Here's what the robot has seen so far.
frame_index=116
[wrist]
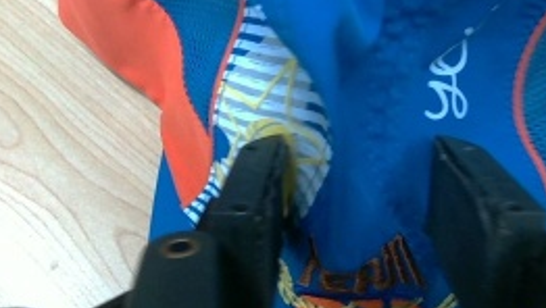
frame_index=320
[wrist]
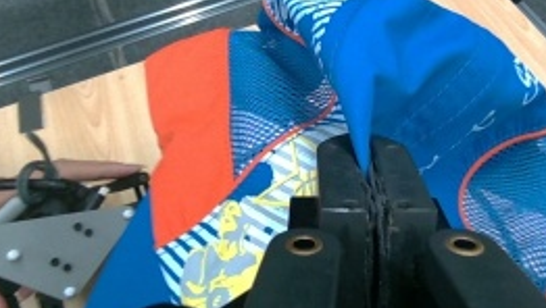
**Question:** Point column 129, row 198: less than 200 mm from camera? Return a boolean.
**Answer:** false

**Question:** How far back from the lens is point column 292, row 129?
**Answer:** approximately 144 mm

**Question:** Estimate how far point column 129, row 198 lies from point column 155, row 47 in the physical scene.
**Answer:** approximately 994 mm

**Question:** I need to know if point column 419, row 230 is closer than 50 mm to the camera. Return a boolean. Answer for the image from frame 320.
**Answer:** false

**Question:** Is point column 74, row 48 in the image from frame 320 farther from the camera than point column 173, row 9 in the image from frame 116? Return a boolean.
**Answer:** true

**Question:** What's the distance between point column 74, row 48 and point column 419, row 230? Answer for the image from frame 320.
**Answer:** approximately 1384 mm

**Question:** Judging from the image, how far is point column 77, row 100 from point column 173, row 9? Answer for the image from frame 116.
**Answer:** approximately 69 mm

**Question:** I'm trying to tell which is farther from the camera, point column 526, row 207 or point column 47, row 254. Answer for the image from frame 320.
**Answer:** point column 47, row 254

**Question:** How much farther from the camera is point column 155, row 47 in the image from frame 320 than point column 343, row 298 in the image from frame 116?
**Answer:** 1206 mm

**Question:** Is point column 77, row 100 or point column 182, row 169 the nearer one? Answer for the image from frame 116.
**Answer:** point column 182, row 169

